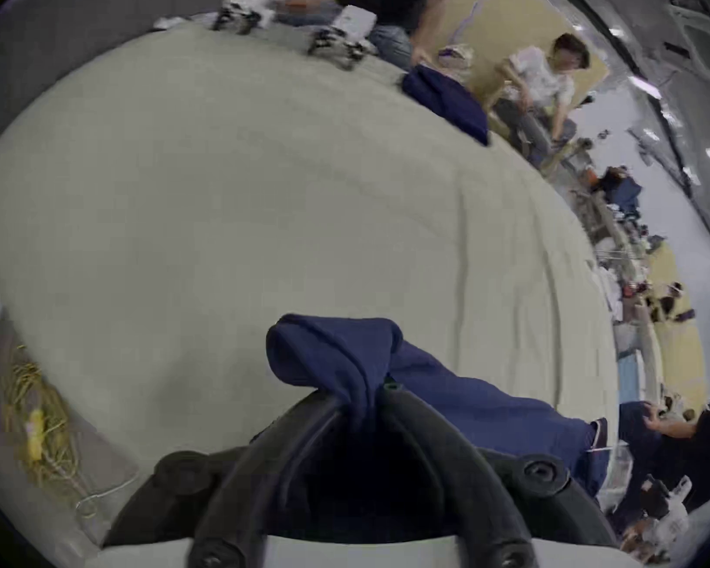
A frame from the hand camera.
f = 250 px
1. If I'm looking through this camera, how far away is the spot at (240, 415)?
About 7.0 in from the camera.
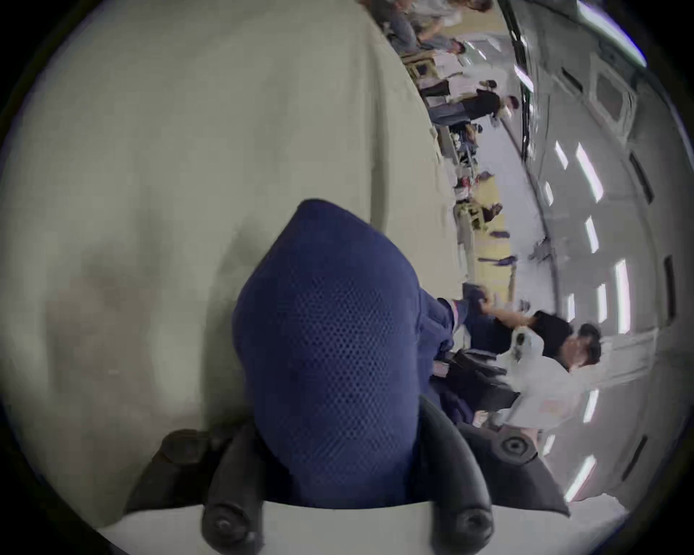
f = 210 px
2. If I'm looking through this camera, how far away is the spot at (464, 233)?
About 105.5 in from the camera.
